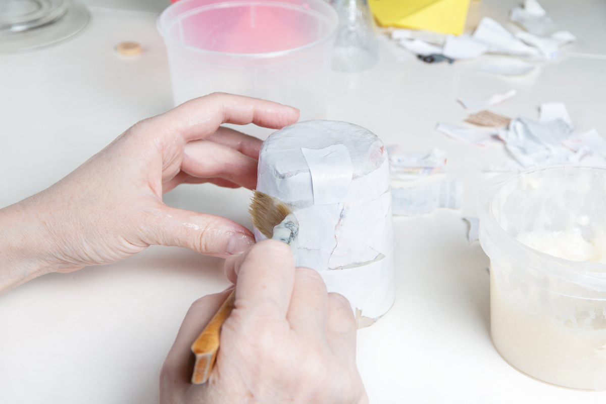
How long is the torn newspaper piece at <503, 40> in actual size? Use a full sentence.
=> The maximum extent of the torn newspaper piece at <503, 40> is roughly 7.8 cm.
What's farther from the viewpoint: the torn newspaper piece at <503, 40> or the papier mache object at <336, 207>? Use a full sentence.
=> From the camera's viewpoint, the farther of the torn newspaper piece at <503, 40> and the papier mache object at <336, 207> is the torn newspaper piece.
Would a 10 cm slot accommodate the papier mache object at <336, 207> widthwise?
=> Yes
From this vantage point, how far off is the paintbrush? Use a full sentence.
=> From the look of it, the paintbrush is 42.6 cm from the camera.
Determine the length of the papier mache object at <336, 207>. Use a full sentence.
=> The longest side of the papier mache object at <336, 207> is approximately 12.1 cm.
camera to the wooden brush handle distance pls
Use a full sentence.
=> In camera coordinates, the wooden brush handle has a depth of 32.9 cm.
